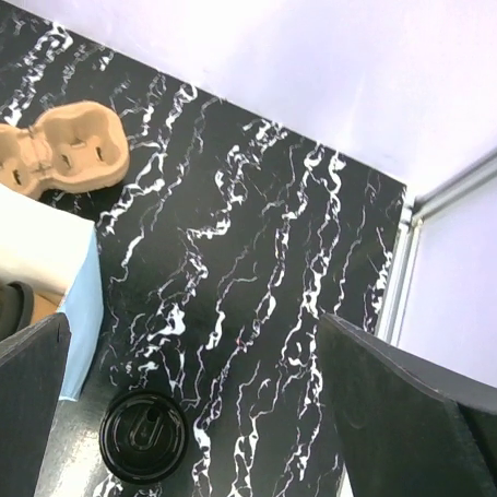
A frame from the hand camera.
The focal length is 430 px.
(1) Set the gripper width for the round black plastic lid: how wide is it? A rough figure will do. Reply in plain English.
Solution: It's about 9 cm across.
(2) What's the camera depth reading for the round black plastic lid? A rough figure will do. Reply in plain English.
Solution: The camera is 43 cm from the round black plastic lid.
